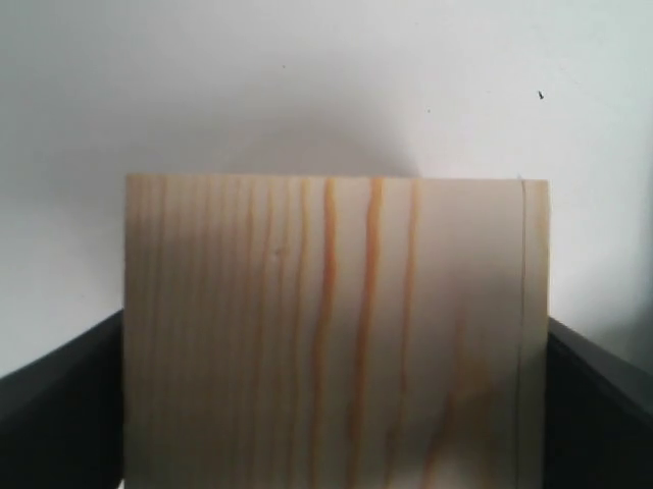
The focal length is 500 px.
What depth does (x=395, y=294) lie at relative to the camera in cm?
9.0

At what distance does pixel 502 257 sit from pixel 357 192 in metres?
0.029

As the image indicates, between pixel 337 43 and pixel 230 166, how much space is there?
0.177 ft

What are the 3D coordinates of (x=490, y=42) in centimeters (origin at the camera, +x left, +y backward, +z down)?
(-5.6, -17.1, -6.1)

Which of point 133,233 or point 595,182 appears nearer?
point 133,233

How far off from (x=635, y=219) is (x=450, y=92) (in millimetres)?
80

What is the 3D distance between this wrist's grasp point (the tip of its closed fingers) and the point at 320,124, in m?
0.082

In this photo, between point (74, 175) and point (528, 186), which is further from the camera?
point (74, 175)

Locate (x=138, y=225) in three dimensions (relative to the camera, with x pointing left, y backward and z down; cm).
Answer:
(3.3, -8.9, 0.0)

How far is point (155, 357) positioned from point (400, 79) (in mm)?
122

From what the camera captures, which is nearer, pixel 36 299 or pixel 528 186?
pixel 528 186

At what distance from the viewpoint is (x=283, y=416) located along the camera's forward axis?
0.089 meters

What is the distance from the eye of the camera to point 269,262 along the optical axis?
0.089 meters

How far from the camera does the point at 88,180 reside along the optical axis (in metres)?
0.162

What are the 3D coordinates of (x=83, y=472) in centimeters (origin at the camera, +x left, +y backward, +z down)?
(2.4, -5.1, 2.5)

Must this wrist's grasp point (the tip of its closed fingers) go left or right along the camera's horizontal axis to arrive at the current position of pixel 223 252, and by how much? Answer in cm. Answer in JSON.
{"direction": "left", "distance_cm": 2.0}

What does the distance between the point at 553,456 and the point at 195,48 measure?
14.9 cm

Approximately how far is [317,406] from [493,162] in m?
0.116

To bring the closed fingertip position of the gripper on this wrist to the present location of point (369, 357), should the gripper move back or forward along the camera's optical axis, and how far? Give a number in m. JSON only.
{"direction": "back", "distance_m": 0.030}

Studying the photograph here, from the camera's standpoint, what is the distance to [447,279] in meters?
0.091

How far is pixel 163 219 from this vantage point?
0.291ft

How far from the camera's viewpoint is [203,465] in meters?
0.087

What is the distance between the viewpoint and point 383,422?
90mm

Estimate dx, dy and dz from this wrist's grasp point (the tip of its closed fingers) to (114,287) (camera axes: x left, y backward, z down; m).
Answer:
(0.070, -0.044, -0.013)

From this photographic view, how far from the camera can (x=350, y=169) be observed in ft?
0.555
